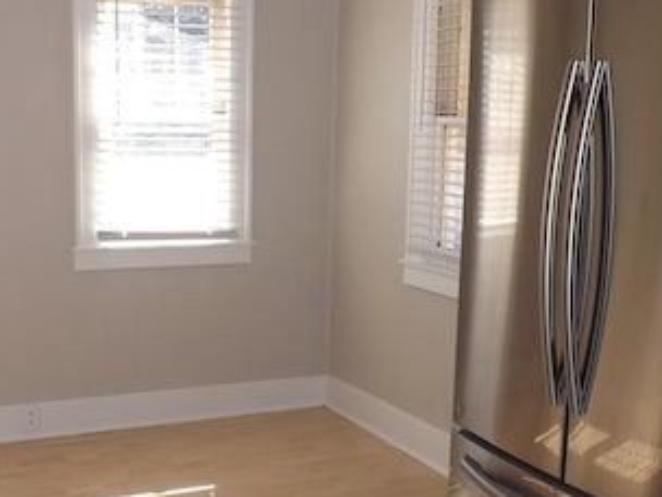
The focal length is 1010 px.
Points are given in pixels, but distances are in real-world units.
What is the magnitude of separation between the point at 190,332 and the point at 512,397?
2848mm

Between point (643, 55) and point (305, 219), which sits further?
point (305, 219)

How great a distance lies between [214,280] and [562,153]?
303cm

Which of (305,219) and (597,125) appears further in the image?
(305,219)

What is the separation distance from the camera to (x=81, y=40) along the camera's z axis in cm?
461

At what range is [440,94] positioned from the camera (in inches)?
174

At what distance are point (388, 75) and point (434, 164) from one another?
56 centimetres

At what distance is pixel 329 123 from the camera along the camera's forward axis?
5.22 metres

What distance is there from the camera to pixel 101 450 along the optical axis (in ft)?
15.0

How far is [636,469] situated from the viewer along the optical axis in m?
2.10

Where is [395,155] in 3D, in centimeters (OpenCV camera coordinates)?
(29, -42, 471)

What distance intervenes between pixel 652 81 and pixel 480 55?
589 mm

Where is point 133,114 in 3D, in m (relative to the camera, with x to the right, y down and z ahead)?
(-0.93, -0.63, 4.76)

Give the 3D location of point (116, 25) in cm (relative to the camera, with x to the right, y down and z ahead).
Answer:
(-99, -103, 467)

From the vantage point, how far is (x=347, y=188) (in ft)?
16.8

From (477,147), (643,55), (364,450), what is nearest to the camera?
(643,55)

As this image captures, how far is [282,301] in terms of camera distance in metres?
5.25

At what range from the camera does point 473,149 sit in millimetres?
2594

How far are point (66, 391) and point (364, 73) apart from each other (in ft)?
6.89

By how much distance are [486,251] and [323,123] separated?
280cm

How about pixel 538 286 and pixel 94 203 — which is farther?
pixel 94 203

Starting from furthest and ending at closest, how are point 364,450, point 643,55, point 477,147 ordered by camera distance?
point 364,450 → point 477,147 → point 643,55

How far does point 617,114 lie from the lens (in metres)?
2.13
